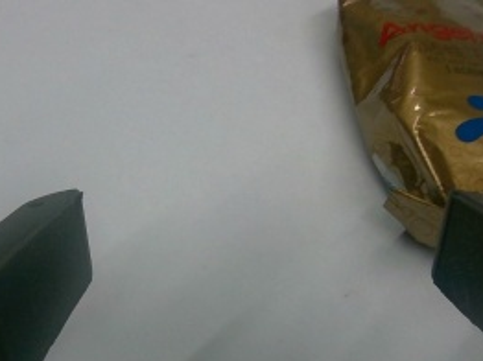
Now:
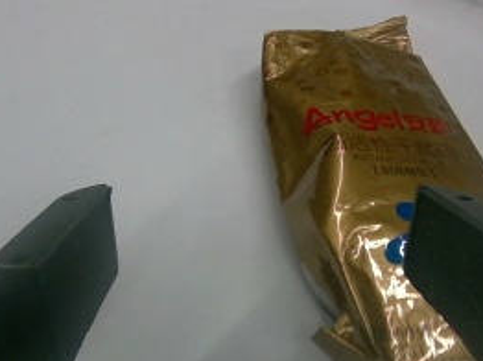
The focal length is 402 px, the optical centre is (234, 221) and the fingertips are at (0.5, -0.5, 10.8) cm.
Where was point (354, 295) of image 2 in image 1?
[427, 159]
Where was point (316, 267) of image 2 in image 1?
[386, 153]
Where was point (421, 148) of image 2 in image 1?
out of view
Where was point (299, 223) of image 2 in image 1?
[373, 119]
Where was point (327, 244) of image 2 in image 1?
[401, 124]
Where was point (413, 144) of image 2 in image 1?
out of view
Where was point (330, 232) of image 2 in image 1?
[405, 114]
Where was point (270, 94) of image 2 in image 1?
[346, 17]
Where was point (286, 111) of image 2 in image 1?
[362, 29]
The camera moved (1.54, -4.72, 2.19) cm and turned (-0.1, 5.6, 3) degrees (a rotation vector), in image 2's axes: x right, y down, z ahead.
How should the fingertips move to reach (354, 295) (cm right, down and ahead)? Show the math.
Same point in image 1: (427, 159)
Lens distortion: small
With the camera's turn undone = (427, 159) rotated by (0.1, -5.6, -3) degrees = (377, 152)
Parallax in y = 152 - 295 = -143 px
Pixels from centre = 152 - 221 = -69 px
Depth = (focal length * move down - pixels from centre * move ahead) / parallax = (402 * (-4.72) - (-69) * 2.19) / (-143) = (-1897.44 - (-151.11)) / (-143) = -1746.33 / (-143) = 12.2 cm
Right of the camera = (x - centre x) * depth / focal length = (354 - 234) * 12.2 / 402 = 3.6 cm
Down from the camera = (y - centre y) * depth / focal length = (295 - 221) * 12.2 / 402 = 2.2 cm
From the fingertips = (right, down, depth) - fingertips = (3.6, 2.2, 12.2) - (0.5, -0.5, 10.8) = (3.1, 2.7, 1.4) cm
Between the fingers? no
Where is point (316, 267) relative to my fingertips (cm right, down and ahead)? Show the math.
Same point in image 1: (386, 153)
Lens distortion: small
With the camera's turn undone = (386, 153) rotated by (0.1, -5.6, -3) degrees = (339, 148)
Parallax in y = 148 - 267 = -119 px
Pixels from centre = 148 - 221 = -73 px
Depth = (focal length * move down - pixels from centre * move ahead) / parallax = (402 * (-4.72) - (-73) * 2.19) / (-119) = (-1897.44 - (-159.87)) / (-119) = -1737.57 / (-119) = 14.6 cm
Right of the camera = (x - centre x) * depth / focal length = (316 - 234) * 14.6 / 402 = 3.0 cm
Down from the camera = (y - centre y) * depth / focal length = (267 - 221) * 14.6 / 402 = 1.7 cm
From the fingertips = (right, down, depth) - fingertips = (3.0, 1.7, 14.6) - (0.5, -0.5, 10.8) = (2.5, 2.2, 3.8) cm
Between the fingers? no
